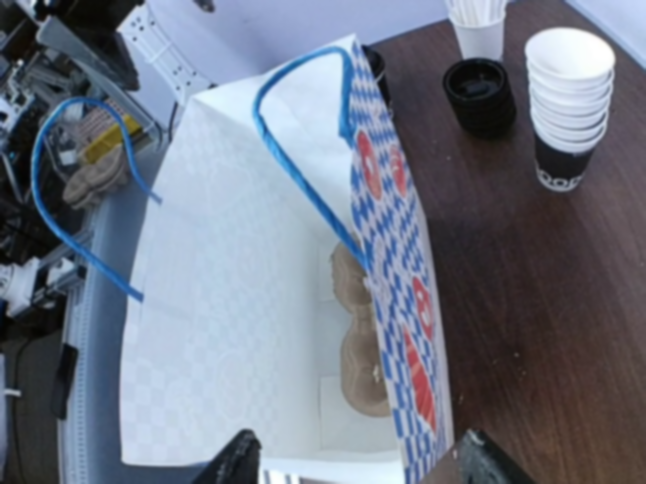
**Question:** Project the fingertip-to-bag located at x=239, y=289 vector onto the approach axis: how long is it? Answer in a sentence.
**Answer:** In the pointing direction, the distance still to close between the jaws and the bag located at x=239, y=289 is 202 mm.

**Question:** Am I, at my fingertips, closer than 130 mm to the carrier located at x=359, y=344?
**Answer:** no

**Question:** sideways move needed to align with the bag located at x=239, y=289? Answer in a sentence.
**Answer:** The side offset from the fingertips to the bag located at x=239, y=289 works out to 99 mm left.

